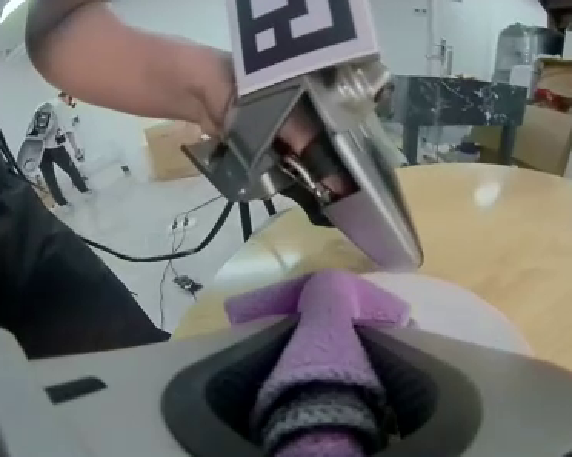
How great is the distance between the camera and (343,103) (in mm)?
103

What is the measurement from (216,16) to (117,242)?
9.065 feet

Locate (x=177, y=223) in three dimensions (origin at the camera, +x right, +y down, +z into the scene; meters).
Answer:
(-0.822, -0.024, 1.722)

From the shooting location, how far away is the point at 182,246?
148.3 centimetres

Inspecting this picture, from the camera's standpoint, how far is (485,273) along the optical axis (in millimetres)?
139

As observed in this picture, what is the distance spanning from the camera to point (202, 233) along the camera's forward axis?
1.561 metres

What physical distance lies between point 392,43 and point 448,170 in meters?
3.162

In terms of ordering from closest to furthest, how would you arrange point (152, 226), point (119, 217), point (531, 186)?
point (531, 186) → point (152, 226) → point (119, 217)

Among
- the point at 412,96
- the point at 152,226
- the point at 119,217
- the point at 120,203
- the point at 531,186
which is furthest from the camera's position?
the point at 120,203

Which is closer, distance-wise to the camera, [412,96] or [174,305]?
[412,96]

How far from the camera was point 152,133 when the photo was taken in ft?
7.569

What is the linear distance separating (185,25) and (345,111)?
3545 mm

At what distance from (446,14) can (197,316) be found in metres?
3.938

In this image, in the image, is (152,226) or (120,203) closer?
(152,226)

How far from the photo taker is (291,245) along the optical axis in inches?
8.51

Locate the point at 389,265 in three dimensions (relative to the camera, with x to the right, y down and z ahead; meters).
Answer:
(0.065, 0.025, 0.137)

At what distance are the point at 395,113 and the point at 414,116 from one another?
0.271ft

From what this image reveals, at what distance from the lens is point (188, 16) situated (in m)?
2.174

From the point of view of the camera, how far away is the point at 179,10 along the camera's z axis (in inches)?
83.57

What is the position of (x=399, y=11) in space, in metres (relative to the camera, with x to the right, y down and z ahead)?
(1.329, -2.720, 1.945)

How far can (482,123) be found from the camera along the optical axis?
0.527m

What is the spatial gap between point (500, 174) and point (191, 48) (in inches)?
15.22

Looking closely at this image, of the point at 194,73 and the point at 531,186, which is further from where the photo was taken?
the point at 531,186
